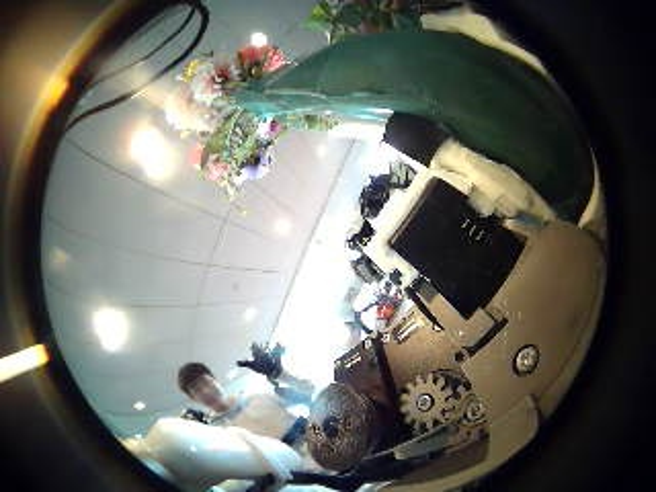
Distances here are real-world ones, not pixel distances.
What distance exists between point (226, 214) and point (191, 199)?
1.467 ft

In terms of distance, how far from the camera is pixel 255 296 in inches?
93.23

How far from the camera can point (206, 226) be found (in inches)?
52.95

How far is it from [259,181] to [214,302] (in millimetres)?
1665

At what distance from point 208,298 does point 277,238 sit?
1379 mm

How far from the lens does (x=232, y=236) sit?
170.5cm

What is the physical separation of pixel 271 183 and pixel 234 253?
106.2 centimetres

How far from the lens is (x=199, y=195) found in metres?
1.185

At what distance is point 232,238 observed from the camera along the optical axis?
171.5cm

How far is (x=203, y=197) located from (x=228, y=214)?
14.19 inches

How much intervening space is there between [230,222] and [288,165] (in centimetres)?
121.2

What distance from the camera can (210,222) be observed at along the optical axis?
4.522 ft

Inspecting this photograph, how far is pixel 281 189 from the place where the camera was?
2.235 metres

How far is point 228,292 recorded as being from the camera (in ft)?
6.049

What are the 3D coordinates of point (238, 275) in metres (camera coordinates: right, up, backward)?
(-1.173, -0.464, -1.951)

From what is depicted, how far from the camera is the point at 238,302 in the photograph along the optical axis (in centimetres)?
205.8

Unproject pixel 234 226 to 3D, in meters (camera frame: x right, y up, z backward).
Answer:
(-1.066, 0.188, -1.694)

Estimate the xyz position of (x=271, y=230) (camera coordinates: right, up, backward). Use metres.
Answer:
(-0.804, 0.179, -2.317)
